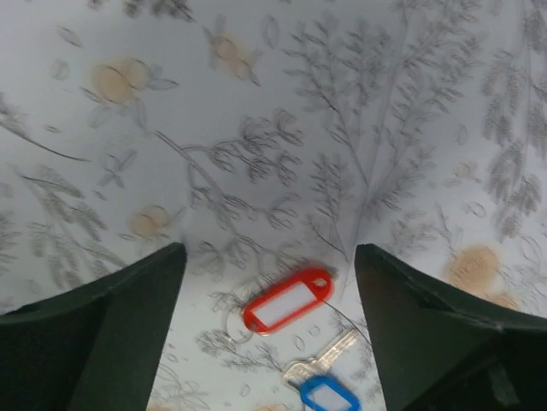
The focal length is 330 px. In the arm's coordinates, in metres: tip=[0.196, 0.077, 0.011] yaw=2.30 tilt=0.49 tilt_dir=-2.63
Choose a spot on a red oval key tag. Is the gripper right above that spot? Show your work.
Red oval key tag: pixel (293, 297)
Going straight down, the gripper lands at: (266, 246)
Gap right in the picture ≈ 0.014 m
Gap up in the picture ≈ -0.028 m
Picture right, in the arm's axes = (cos(yaw), sin(yaw)) = (cos(2.30), sin(2.30)) = (-0.666, 0.746)
Picture up, in the arm's axes = (-sin(yaw), cos(yaw)) = (-0.746, -0.666)
Move = gap right × picture right + gap up × picture up = 0.014 × (-0.666, 0.746) + (-0.028) × (-0.746, -0.666) = (0.012, 0.029) m
Goal = tip + move = (0.196, 0.077) + (0.012, 0.029) = (0.208, 0.106) m
Distance to move = √(0.012² + 0.029²) = 0.031 m
Lined up (within 0.02 m)? 0.031 ≥ 0.02, so no
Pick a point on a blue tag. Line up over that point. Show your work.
Blue tag: pixel (321, 393)
Going straight down, the gripper lands at: (266, 246)
Gap right in the picture ≈ 0.032 m
Gap up in the picture ≈ -0.097 m
Picture right, in the arm's axes = (cos(yaw), sin(yaw)) = (cos(2.30), sin(2.30)) = (-0.666, 0.746)
Picture up, in the arm's axes = (-sin(yaw), cos(yaw)) = (-0.746, -0.666)
Move = gap right × picture right + gap up × picture up = 0.032 × (-0.666, 0.746) + (-0.097) × (-0.746, -0.666) = (0.051, 0.088) m
Goal = tip + move = (0.196, 0.077) + (0.051, 0.088) = (0.247, 0.165) m
Distance to move = √(0.051² + 0.088²) = 0.102 m
Lined up already (within 0.02 m)? 0.102 ≥ 0.02, so no
